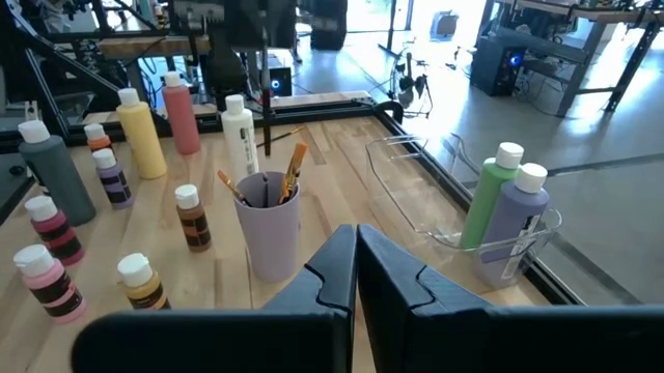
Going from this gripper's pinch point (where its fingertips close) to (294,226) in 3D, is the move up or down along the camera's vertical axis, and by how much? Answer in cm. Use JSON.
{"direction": "down", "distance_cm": 3.1}

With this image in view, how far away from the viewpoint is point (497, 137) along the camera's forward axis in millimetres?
2561

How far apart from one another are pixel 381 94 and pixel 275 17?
2.947 metres

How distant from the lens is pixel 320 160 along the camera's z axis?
69.2 centimetres

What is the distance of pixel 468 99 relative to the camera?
3.176 m

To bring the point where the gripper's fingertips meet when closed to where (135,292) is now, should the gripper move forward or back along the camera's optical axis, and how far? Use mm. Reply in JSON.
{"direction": "forward", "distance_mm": 224}

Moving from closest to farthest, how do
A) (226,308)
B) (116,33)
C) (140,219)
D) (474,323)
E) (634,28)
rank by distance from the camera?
1. (474,323)
2. (226,308)
3. (140,219)
4. (116,33)
5. (634,28)

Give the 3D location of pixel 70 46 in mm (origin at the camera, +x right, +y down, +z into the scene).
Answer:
(-1183, -638, 1516)

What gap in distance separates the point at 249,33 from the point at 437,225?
38.7cm

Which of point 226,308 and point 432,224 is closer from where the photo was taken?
point 226,308

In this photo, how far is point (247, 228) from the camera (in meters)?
0.385

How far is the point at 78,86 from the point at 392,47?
4.383 metres

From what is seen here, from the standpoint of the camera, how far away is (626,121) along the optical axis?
9.285ft

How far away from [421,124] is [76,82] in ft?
7.810

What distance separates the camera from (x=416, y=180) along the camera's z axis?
639mm

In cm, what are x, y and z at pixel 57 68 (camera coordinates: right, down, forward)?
(-57.5, -24.7, 70.3)

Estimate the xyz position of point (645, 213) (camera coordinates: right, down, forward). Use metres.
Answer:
(1.752, 0.157, 1.840)

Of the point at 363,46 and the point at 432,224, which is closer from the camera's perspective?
the point at 432,224

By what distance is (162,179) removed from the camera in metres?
0.624

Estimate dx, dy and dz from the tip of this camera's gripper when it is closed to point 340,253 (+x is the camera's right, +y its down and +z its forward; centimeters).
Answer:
(-0.8, -0.2, -2.7)

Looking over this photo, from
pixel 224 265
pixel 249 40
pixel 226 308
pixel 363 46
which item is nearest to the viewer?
pixel 249 40

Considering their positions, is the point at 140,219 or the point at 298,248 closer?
the point at 298,248

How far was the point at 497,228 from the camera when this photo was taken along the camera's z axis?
0.400 metres

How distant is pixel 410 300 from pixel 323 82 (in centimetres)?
349.0

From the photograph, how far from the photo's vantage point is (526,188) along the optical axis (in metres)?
0.365

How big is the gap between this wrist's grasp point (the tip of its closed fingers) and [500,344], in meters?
0.074

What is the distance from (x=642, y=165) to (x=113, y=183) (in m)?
3.028
